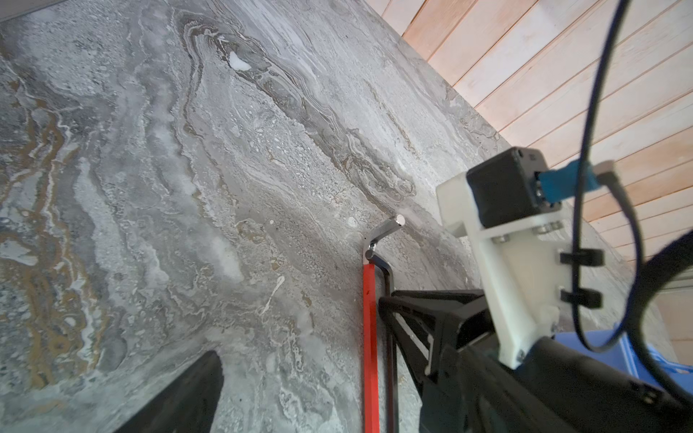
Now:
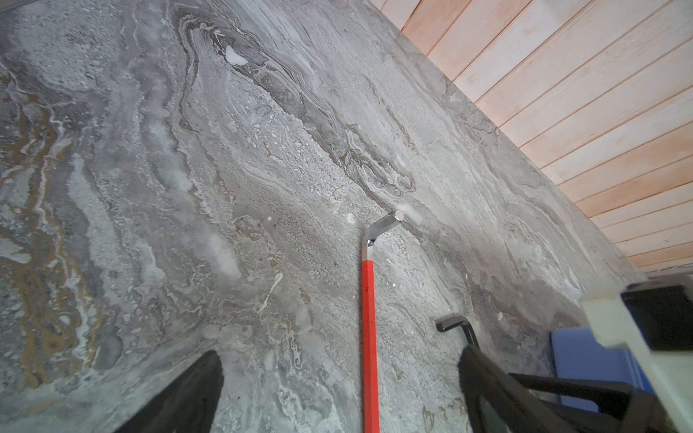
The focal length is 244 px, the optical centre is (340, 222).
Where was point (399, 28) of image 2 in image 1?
[399, 34]
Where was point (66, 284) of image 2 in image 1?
[72, 286]
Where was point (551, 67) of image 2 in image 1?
[550, 73]
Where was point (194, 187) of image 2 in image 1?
[198, 191]
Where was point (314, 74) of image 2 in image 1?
[316, 79]
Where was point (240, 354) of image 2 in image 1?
[242, 356]
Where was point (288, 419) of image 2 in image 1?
[290, 421]
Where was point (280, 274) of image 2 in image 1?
[282, 277]
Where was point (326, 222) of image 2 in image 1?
[328, 226]
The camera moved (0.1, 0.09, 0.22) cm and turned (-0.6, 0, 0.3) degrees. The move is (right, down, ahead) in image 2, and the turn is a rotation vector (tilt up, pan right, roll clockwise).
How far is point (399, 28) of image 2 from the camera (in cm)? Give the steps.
In image 1: (399, 34)
Lens distortion: small, but non-square pixels can throw off triangulation
Estimated depth ≈ 45.3 cm
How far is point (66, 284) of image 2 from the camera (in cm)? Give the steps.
In image 1: (72, 286)
Lens distortion: small
Without the rotation = (72, 286) rotated by (0.6, 0, -0.3) degrees = (73, 285)
Disparity in x = 73 − 66 = 7 px, too small to triangulate
Estimated depth ≈ 12.8 cm
